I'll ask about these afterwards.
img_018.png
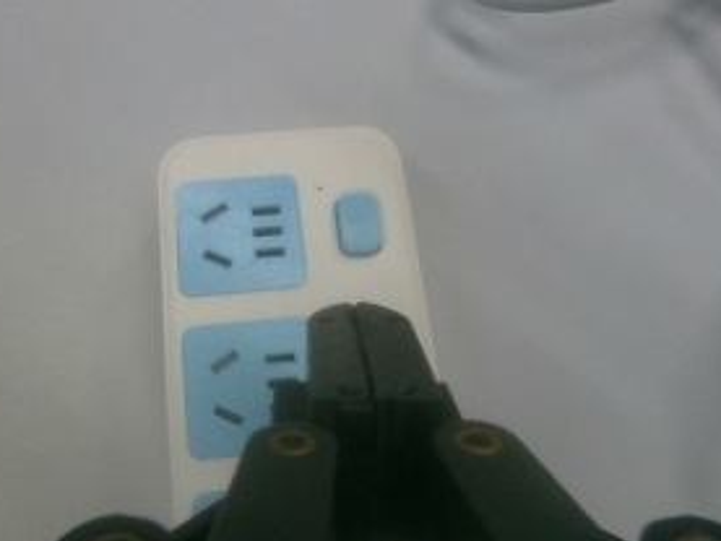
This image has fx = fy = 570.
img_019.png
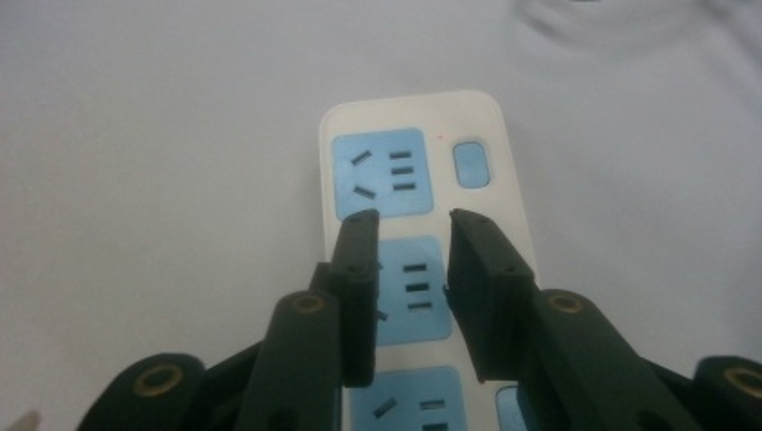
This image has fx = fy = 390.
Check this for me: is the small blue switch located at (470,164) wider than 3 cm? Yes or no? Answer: No
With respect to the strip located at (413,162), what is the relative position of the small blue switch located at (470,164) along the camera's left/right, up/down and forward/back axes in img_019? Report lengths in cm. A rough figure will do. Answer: 2 to the right, 0 down, 0 back
